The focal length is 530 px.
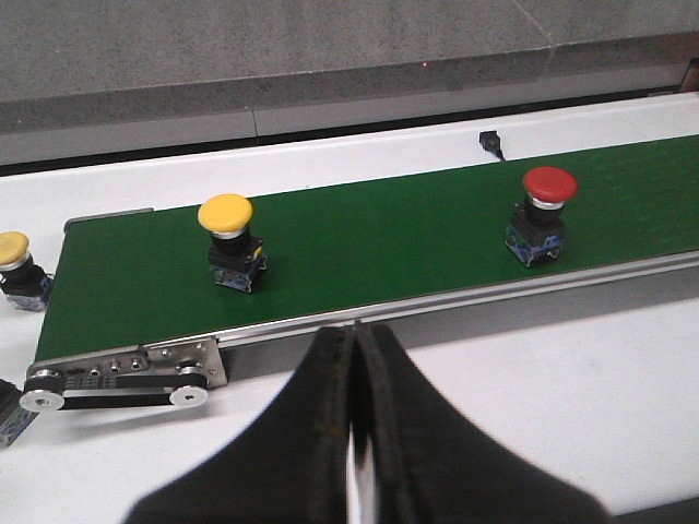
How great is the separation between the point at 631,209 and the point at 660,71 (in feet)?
1.156

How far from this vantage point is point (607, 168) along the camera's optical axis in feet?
1.699

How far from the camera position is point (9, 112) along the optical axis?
1.940 feet

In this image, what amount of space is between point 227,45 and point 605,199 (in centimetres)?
46.6

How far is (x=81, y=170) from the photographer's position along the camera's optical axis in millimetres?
647

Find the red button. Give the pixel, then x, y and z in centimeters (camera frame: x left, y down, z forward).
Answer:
(541,214), at (-14.3, -1.8, 40.4)

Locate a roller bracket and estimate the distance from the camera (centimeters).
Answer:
(120, 377), 38.5 centimeters

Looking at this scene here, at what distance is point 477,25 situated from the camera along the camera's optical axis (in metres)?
0.690

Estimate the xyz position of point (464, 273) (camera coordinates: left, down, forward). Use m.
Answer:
(-0.092, 0.029, 0.430)

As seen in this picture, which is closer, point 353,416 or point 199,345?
point 353,416

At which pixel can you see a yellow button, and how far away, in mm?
(232,240), 388 mm

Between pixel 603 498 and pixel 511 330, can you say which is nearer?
pixel 603 498

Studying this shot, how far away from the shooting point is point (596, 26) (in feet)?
2.229

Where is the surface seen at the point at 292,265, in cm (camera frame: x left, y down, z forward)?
(4.8, 2.3, 44.1)

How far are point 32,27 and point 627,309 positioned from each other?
779 millimetres

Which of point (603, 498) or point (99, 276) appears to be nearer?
point (603, 498)

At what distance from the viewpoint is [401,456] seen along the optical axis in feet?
0.226

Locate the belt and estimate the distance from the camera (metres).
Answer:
[359, 247], 0.454 metres

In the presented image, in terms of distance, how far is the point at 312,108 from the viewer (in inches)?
25.98

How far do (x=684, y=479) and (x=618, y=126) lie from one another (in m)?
0.457

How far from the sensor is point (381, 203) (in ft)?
1.614
